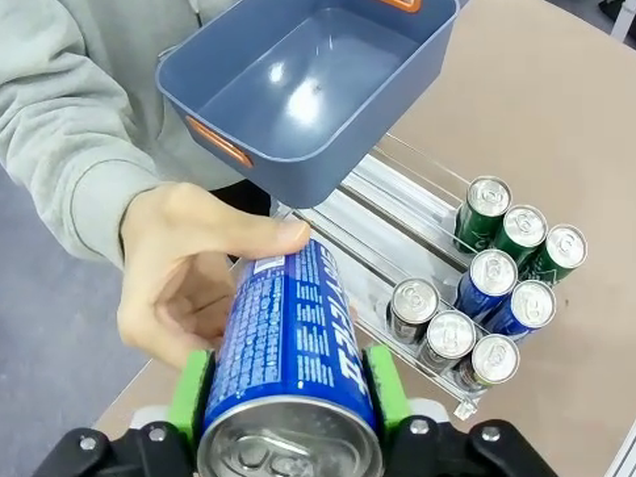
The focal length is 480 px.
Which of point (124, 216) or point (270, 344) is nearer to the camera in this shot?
point (270, 344)

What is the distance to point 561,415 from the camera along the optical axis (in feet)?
1.75

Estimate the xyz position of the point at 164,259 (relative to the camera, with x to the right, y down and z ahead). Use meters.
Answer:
(-0.073, 0.010, 0.219)

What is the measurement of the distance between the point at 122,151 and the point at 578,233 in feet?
1.54

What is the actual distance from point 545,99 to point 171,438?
0.81 m

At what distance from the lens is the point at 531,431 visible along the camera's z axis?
1.750 feet

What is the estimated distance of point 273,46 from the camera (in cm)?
52.9

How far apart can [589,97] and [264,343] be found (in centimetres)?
81.9

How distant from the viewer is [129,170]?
289 millimetres

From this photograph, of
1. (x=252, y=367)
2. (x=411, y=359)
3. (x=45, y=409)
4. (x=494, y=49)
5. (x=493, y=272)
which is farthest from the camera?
(x=45, y=409)

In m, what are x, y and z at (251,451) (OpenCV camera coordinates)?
(-0.016, 0.053, 0.108)

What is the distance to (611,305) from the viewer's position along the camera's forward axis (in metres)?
0.58

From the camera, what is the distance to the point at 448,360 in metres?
0.47

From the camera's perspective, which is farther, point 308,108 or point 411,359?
point 411,359

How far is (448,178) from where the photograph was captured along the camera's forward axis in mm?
681

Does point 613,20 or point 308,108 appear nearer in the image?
point 308,108

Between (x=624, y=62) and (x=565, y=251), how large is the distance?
1.814 feet

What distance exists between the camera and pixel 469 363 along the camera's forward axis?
481 mm

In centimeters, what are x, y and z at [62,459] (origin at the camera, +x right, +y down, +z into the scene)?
(-5.7, 5.1, 8.8)

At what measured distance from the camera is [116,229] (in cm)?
26.2

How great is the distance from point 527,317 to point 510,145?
1.124 ft

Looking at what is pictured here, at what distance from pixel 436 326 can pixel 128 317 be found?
346 mm

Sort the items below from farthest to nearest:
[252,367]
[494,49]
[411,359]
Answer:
[494,49] → [411,359] → [252,367]
